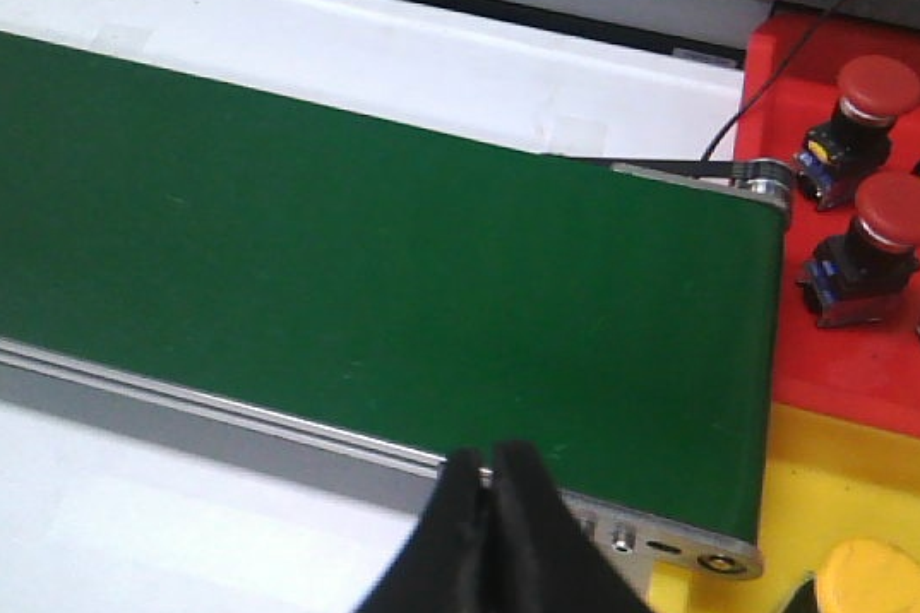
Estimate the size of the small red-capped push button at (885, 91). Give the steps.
Actual size ≈ 3.5 cm
Edge pixels: (854, 60), (906, 112)
Size in pixels = √((906 − 854)² + (112 − 60)²) = 74 px
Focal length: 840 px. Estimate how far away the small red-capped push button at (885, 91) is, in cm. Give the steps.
Distance = focal length × actual size ÷ size in pixels = 840 × 3.5 ÷ 74 = 39.7 cm
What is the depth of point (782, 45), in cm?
48.1
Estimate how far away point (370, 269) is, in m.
0.34
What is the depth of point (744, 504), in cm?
28.9
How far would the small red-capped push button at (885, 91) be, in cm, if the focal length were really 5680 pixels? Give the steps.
Distance = focal length × actual size ÷ size in pixels = 5680 × 3.5 ÷ 74 = 268.6 cm
